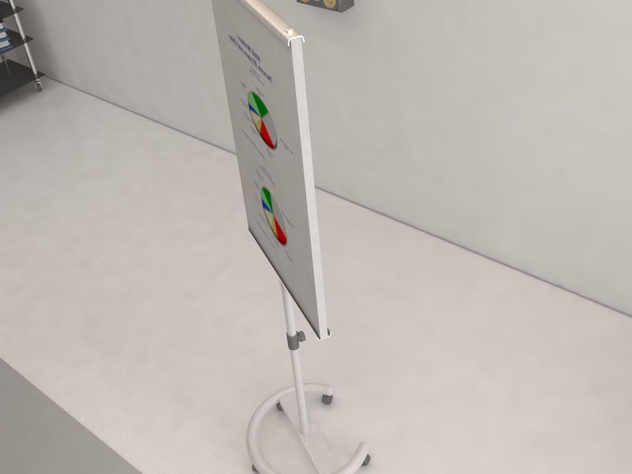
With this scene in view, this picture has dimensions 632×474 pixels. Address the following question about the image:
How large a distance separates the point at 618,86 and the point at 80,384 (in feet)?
9.40

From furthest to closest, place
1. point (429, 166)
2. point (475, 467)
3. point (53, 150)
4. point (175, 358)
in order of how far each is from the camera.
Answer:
1. point (53, 150)
2. point (429, 166)
3. point (175, 358)
4. point (475, 467)

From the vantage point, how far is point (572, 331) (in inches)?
148

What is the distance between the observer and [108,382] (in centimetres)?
372

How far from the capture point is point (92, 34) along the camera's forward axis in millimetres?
5569

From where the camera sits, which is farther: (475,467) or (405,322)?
(405,322)

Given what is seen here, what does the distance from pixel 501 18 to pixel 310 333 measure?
5.89 ft

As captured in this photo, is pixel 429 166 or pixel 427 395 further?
pixel 429 166

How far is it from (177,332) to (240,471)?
0.93m

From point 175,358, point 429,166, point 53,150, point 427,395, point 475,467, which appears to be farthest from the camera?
point 53,150

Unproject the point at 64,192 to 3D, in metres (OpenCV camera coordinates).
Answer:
(-1.71, -0.30, 5.02)

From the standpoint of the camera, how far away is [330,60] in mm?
4153

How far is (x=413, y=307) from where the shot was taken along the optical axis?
13.0 ft

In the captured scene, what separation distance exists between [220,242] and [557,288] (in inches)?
75.9

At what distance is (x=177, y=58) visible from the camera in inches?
199

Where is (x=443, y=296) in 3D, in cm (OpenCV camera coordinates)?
(68, 32, 401)

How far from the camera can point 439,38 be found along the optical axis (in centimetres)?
361

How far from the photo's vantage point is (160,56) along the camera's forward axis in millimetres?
5170

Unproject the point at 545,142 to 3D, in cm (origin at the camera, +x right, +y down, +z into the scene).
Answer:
(109, -45, 357)

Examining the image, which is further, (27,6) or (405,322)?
(27,6)

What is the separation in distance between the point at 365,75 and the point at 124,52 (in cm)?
222

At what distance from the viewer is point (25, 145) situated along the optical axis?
5.54 m

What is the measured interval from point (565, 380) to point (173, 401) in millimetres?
1851
